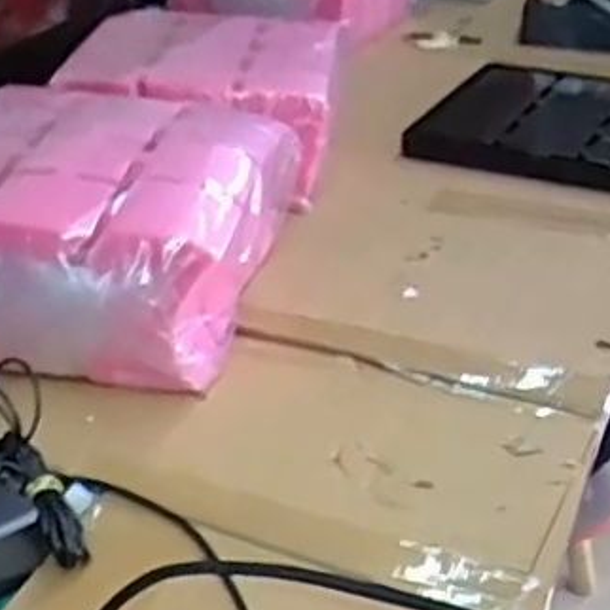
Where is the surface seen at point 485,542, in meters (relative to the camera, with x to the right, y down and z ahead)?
(0.123, 0.161, 0.719)

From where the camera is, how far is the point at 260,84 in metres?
1.18

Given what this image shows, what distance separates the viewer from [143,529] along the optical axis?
727mm

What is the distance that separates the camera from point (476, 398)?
87.8 cm

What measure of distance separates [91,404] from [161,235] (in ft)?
0.48

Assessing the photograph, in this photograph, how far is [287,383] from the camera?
0.89m

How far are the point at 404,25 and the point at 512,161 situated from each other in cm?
64.1

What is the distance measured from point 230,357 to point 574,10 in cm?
111.2

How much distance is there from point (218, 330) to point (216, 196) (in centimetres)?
12.3

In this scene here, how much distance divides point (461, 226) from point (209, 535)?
54.2 centimetres

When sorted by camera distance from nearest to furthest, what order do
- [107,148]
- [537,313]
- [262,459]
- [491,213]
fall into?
[262,459]
[107,148]
[537,313]
[491,213]

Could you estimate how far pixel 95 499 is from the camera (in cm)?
75.5

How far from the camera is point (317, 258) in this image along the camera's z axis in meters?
1.08

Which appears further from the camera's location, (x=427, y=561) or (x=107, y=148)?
(x=107, y=148)

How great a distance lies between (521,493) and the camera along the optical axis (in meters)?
0.77

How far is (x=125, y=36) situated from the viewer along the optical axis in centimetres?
124.6

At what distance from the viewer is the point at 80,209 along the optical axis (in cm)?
83.7

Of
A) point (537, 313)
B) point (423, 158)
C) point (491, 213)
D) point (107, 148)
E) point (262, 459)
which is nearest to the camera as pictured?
point (262, 459)

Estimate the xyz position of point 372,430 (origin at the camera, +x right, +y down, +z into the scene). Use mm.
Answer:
(52, 97, 822)

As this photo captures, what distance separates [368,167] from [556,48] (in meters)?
0.60

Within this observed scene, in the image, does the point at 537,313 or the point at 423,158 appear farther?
the point at 423,158

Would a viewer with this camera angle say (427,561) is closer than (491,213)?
Yes

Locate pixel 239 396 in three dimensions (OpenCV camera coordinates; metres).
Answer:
(-0.053, 0.075, 0.873)
